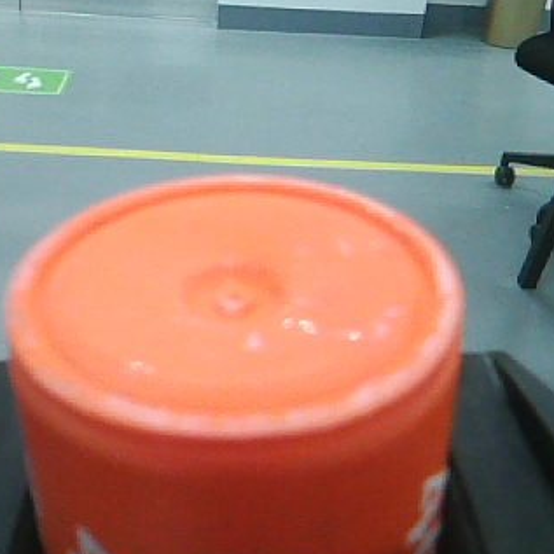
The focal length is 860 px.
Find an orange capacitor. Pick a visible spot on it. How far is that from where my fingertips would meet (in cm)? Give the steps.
Where the fingertips would meet: pixel (231, 391), depth ≈ 12.0 cm
Orange capacitor: pixel (233, 331), depth ≈ 7.6 cm
Forward = object depth - fingertip depth = 7.6 - 12.0 = -4.4 cm
Right of the fingertips ≈ 0.0 cm
Down from the fingertips ≈ -1.6 cm
Distance = √(forward² + right² + down²) = √((-4.4)² + 0.0² + (-1.6)²) = 4.7 cm
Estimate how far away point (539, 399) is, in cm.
9.1
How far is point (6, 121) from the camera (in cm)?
278.3
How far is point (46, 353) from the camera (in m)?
0.073
